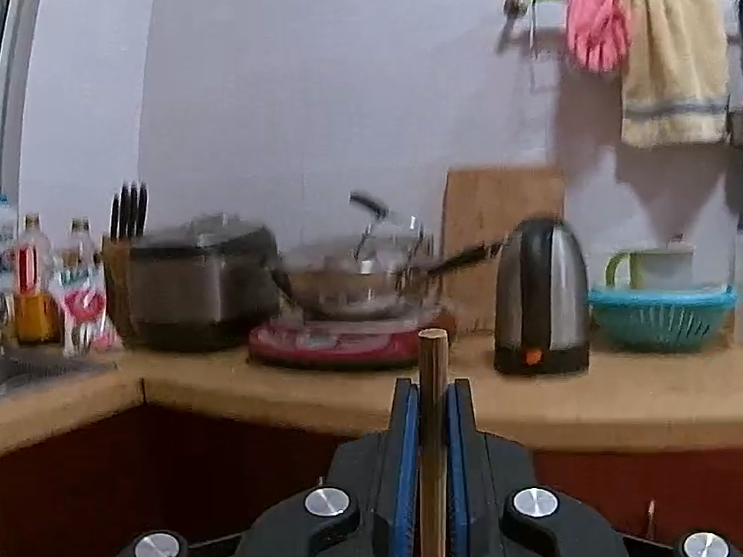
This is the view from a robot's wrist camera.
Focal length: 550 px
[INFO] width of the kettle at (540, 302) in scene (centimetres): 13.4
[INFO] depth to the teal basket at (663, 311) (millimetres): 822
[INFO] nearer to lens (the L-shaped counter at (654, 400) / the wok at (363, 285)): L-shaped counter
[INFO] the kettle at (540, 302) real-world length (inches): 8.8
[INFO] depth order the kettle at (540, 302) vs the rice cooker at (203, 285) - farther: rice cooker
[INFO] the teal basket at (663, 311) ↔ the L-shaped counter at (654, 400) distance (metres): 0.237
